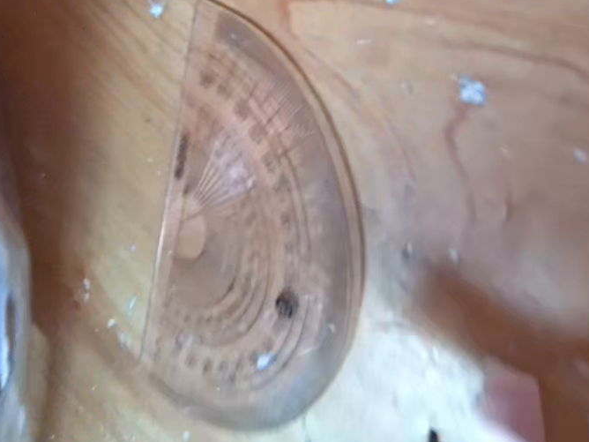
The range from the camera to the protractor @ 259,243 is 5.3 in.
